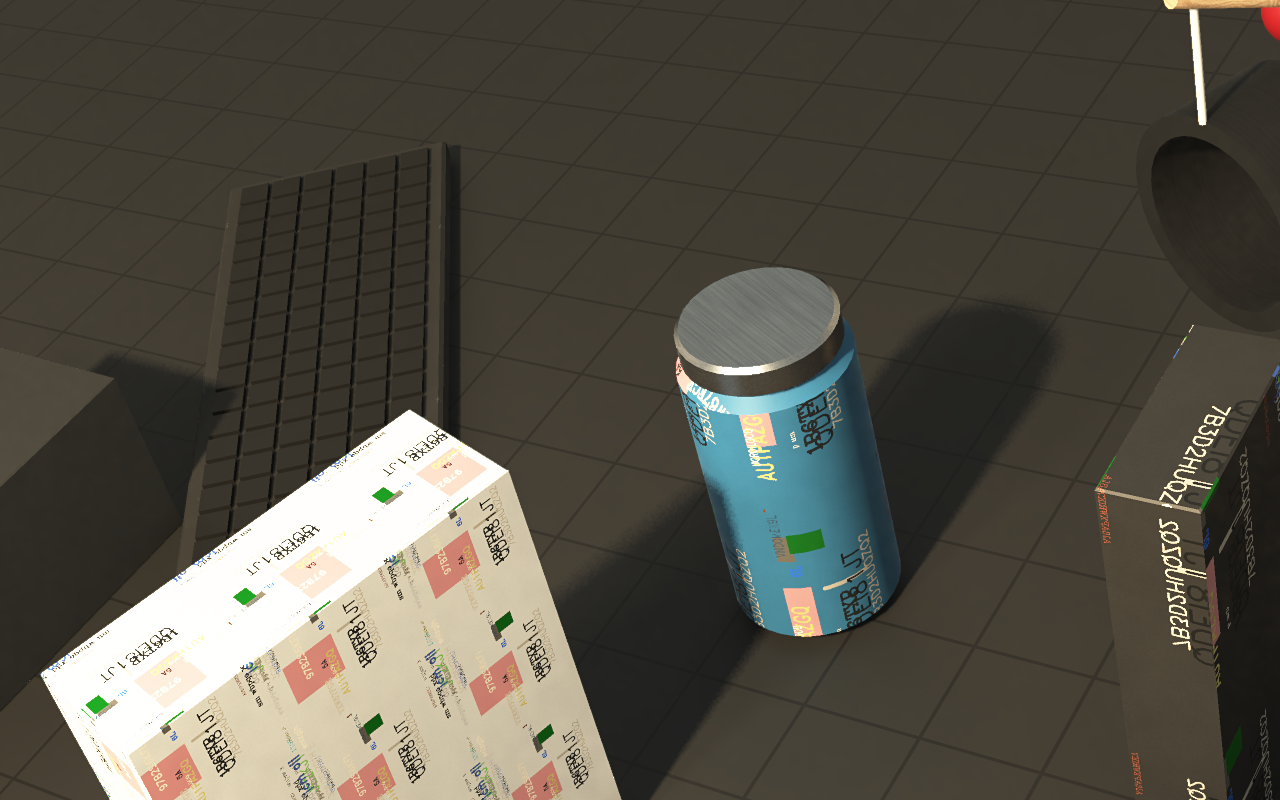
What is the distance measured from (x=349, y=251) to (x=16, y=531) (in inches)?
11.16

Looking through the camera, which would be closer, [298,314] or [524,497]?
[524,497]

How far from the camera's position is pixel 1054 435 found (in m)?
1.05

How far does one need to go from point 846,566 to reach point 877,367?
0.592ft

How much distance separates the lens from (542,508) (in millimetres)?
1093

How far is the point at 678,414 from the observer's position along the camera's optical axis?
3.688 feet

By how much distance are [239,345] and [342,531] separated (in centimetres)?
43.6

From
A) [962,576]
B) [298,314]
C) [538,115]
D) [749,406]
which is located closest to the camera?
[749,406]

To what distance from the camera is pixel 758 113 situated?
1.31 meters

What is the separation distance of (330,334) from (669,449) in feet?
0.70

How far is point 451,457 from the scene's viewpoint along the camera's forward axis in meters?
0.82

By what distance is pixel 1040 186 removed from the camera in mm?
1201

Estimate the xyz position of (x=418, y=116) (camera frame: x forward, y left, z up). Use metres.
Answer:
(1.393, 0.133, 0.170)

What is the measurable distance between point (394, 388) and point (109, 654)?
0.40m

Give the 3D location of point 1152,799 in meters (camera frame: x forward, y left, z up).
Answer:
(0.840, -0.186, -0.145)

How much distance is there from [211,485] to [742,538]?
1.013 ft

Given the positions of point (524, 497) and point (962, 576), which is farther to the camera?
point (524, 497)

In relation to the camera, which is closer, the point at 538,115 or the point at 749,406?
the point at 749,406

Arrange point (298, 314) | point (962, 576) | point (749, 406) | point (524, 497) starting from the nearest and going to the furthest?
point (749, 406) → point (962, 576) → point (524, 497) → point (298, 314)

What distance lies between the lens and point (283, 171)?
1.38 metres

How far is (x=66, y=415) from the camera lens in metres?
1.07

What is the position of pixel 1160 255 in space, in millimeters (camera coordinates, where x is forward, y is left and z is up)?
(1136, -255, 71)

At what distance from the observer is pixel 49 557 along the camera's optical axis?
1.07 m
